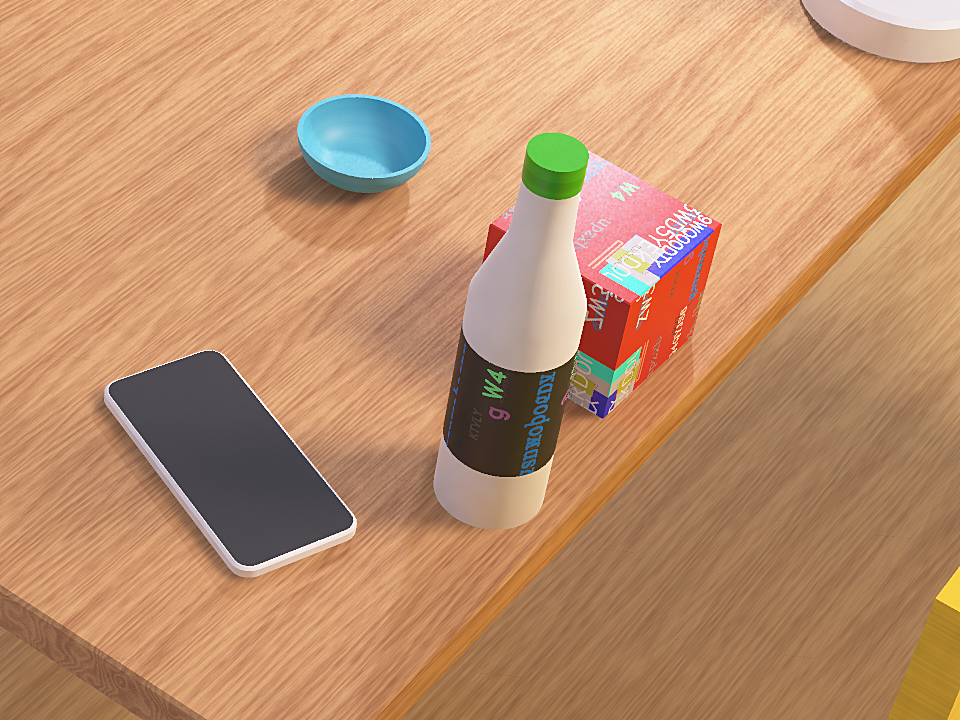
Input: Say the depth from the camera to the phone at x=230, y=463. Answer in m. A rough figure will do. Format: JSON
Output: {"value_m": 1.3}
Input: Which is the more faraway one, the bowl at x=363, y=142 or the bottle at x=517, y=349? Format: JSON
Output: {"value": "bowl"}
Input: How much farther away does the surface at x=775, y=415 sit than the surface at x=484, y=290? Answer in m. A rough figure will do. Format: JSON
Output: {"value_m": 1.4}
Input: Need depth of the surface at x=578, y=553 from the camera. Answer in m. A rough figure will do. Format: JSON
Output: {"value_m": 2.4}
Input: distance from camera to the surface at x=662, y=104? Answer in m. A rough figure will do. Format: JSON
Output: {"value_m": 1.6}
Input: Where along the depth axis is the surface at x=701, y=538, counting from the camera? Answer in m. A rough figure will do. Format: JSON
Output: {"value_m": 2.5}
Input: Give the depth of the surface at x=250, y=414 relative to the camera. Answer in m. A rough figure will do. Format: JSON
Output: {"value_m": 1.3}
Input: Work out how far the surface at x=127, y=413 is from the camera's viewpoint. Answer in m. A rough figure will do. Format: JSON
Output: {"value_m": 1.3}
